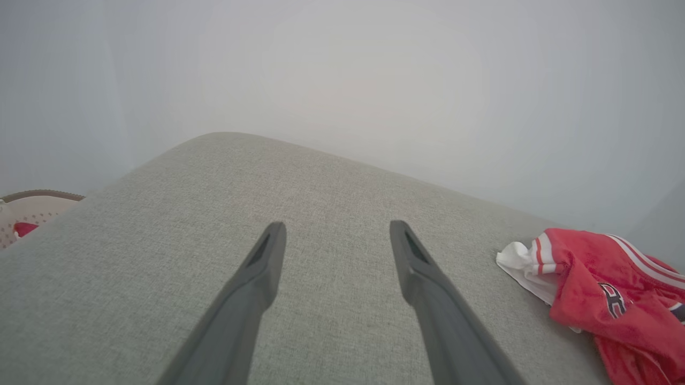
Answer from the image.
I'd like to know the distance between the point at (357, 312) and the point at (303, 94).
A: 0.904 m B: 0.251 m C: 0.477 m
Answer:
C
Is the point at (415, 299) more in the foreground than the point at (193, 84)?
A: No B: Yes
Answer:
B
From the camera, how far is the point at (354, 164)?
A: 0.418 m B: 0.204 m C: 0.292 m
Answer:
A
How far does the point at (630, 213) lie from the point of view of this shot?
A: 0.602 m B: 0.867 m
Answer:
A
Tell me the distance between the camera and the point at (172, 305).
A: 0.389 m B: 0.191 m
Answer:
B
